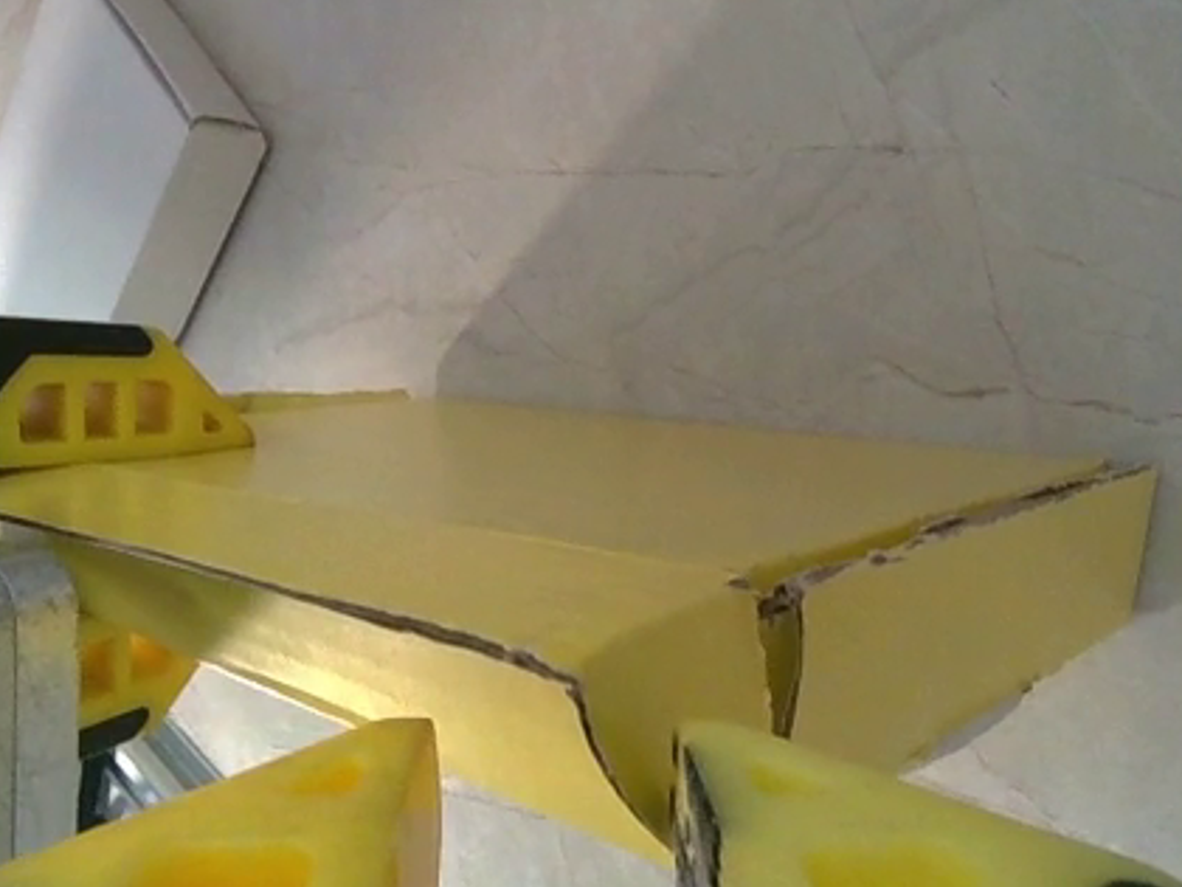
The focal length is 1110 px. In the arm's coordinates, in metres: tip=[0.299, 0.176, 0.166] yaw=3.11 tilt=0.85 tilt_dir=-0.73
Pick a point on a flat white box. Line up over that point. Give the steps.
Flat white box: at (99, 190)
Going straight down, the gripper lands at: (556, 777)
Offset right in the image ≈ -0.334 m
Offset up in the image ≈ 0.117 m
Image right, in the arm's axes = (cos(yaw), sin(yaw)) = (cos(3.11), sin(3.11)) = (-1.000, 0.032)
Image up, in the arm's axes = (-sin(yaw), cos(yaw)) = (-0.032, -1.000)
Move = offset right × image right + offset up × image up = -0.334 × (-1.000, 0.032) + 0.117 × (-0.032, -1.000) = (0.330, -0.128) m
Goal = tip + move = (0.299, 0.176) + (0.330, -0.128) = (0.629, 0.048) m
Length of the move = √(0.330² + (-0.128)²) = 0.354 m
Lined up before moving (within 0.02 m)? 0.354 ≥ 0.02, so no
